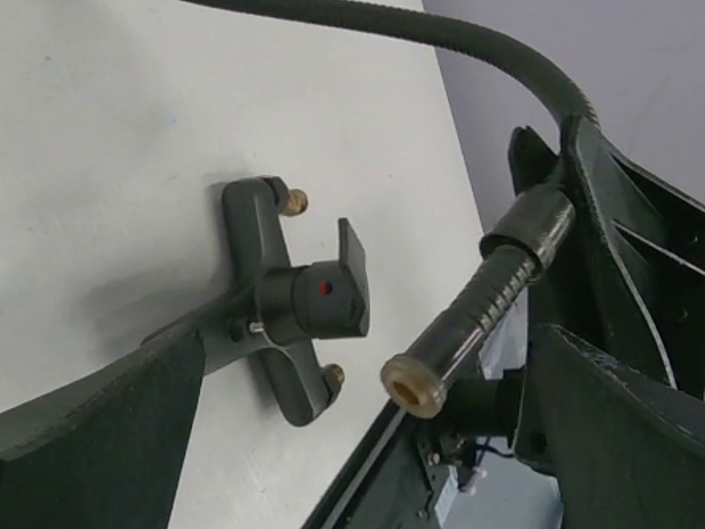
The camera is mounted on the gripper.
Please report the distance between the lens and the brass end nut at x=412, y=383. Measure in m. Approximately 0.151 m.
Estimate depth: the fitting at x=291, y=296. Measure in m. It's 0.386 m away.
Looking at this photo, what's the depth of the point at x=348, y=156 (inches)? 22.9 in.
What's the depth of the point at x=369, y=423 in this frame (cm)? I'd estimate 55.9 cm.
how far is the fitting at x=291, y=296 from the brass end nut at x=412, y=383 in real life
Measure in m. The distance is about 0.241 m.
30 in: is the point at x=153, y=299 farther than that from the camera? No.
